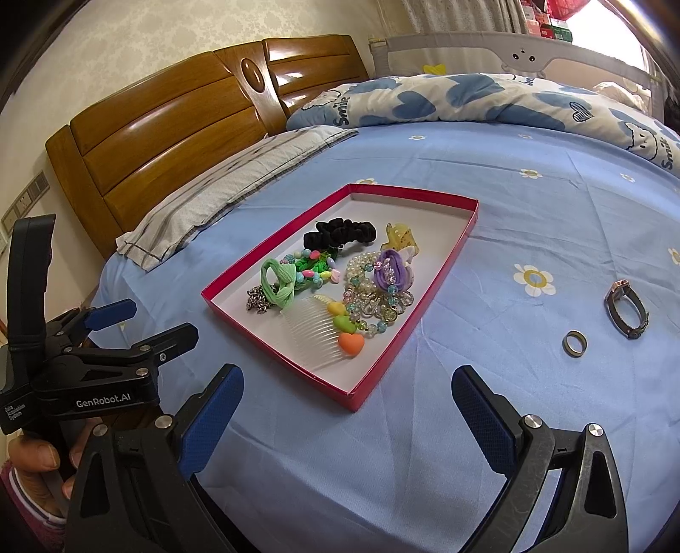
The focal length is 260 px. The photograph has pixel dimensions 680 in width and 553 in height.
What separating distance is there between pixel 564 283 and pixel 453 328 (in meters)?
0.137

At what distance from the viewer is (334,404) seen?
0.560 feet

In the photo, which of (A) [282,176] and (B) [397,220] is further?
(A) [282,176]

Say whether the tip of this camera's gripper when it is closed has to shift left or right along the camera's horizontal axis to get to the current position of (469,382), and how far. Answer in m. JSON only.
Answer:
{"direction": "right", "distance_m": 0.049}

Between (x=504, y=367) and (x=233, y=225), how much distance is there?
19.25 inches

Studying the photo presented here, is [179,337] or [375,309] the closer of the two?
[179,337]

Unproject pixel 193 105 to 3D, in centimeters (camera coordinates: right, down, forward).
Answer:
(-57.4, -70.0, 66.8)

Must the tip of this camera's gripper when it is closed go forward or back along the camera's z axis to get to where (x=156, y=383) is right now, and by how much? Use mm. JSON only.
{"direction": "back", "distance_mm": 29}

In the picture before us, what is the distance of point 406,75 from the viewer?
1.263 meters

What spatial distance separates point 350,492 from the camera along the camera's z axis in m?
0.123

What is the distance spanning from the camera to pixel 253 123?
0.889 meters

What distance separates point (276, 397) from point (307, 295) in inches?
4.42

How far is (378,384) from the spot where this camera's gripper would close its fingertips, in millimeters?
59

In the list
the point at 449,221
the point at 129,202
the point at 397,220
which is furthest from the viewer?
the point at 129,202

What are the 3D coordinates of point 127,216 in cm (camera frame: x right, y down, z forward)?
(-73.2, -25.2, 62.0)

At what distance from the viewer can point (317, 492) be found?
0.125m

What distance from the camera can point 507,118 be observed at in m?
0.583

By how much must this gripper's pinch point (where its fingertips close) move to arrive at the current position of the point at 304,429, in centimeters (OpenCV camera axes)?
(-3.0, 5.7, 3.2)

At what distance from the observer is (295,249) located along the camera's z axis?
13.19 inches

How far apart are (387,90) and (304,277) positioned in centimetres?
91.1

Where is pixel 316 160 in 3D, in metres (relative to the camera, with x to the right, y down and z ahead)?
(-0.081, -0.360, 0.649)

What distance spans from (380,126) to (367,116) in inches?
2.28

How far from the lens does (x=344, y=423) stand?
15.9cm

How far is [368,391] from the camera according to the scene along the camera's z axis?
0.166 metres

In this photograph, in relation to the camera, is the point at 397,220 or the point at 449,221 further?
the point at 397,220

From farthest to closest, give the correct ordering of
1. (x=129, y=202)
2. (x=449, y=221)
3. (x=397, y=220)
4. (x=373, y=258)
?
(x=129, y=202) → (x=397, y=220) → (x=449, y=221) → (x=373, y=258)

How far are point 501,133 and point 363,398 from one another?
0.782 meters
